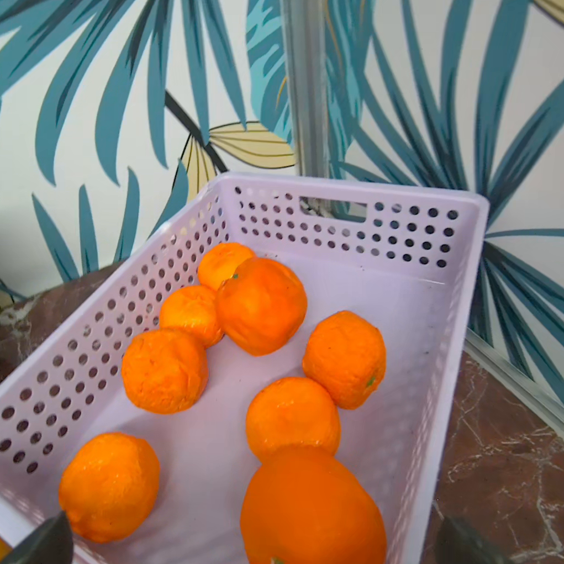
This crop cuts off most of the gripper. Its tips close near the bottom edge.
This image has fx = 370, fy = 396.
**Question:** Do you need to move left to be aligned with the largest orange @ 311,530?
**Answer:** No

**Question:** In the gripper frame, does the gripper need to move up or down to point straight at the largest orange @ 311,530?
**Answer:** Down

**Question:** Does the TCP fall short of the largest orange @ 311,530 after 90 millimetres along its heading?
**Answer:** No

